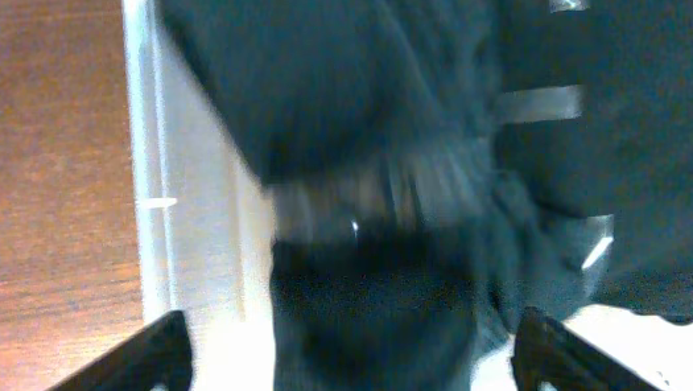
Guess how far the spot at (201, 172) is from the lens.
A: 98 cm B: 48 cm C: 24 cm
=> C
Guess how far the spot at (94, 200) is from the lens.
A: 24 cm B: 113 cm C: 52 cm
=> A
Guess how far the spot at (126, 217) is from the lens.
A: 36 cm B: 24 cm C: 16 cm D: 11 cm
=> B
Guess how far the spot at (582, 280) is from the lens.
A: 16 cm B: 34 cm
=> A
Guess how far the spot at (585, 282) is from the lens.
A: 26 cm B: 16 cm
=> B
